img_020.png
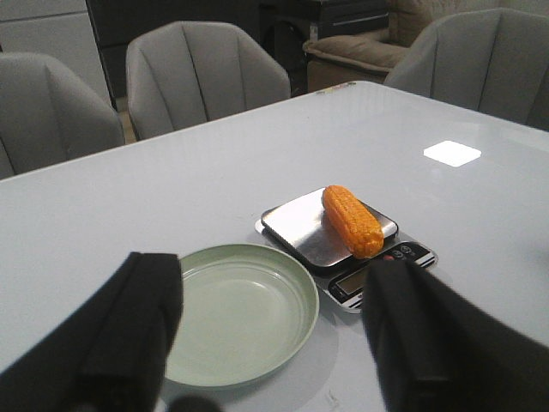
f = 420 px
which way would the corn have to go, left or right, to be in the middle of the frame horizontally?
left
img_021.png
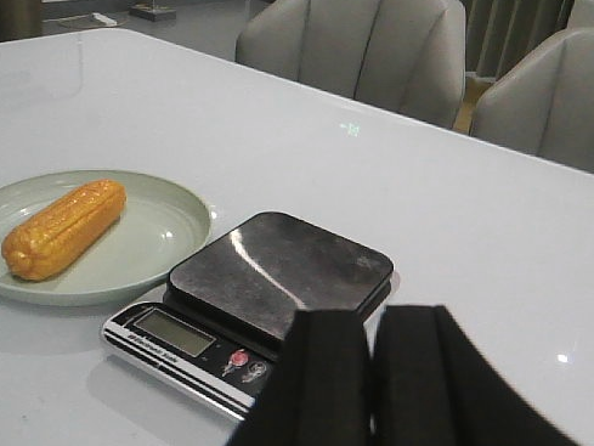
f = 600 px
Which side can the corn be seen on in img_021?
left
